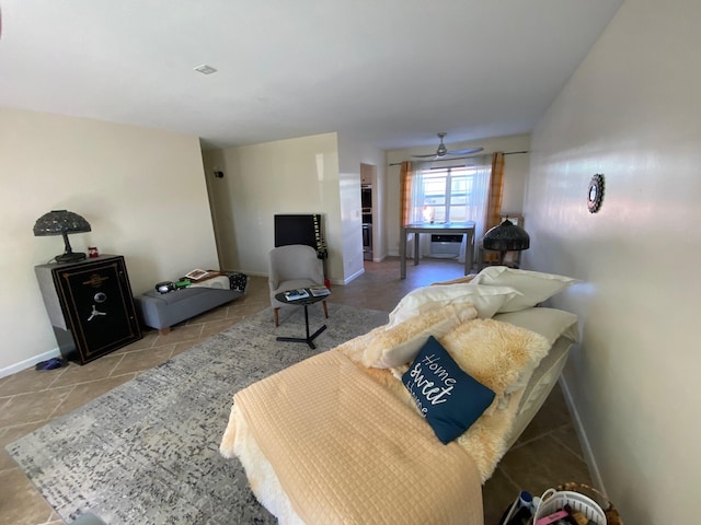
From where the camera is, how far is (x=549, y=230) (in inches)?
117

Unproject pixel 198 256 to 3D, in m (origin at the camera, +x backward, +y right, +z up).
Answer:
(-4.20, -2.21, 0.09)

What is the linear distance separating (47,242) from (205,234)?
170 centimetres

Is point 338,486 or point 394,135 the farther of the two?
point 394,135

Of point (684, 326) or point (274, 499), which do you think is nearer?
point (684, 326)

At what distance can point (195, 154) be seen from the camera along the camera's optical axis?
4004 mm

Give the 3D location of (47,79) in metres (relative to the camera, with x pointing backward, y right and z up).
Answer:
(-2.01, -2.11, 1.28)

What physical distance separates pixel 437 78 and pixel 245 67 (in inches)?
56.9

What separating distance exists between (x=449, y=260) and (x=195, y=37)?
5331 mm

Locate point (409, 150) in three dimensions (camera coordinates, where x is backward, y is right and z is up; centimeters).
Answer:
(-589, 120, 229)

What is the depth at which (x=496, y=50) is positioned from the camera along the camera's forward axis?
1883 mm

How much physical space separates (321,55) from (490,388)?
2105mm

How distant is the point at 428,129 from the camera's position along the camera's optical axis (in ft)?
13.4

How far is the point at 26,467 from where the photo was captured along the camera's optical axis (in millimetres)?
1654

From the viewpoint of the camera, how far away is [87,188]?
299 centimetres

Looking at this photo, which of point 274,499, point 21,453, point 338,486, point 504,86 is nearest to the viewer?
point 338,486

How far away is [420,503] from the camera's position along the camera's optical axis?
82 centimetres

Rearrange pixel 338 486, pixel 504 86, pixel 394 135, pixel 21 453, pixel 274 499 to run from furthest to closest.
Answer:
pixel 394 135, pixel 504 86, pixel 21 453, pixel 274 499, pixel 338 486

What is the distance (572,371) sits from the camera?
6.55 ft

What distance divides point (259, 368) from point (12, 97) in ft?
9.64

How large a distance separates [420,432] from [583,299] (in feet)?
4.92

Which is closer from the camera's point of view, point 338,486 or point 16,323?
point 338,486

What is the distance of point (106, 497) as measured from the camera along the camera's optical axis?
1467mm
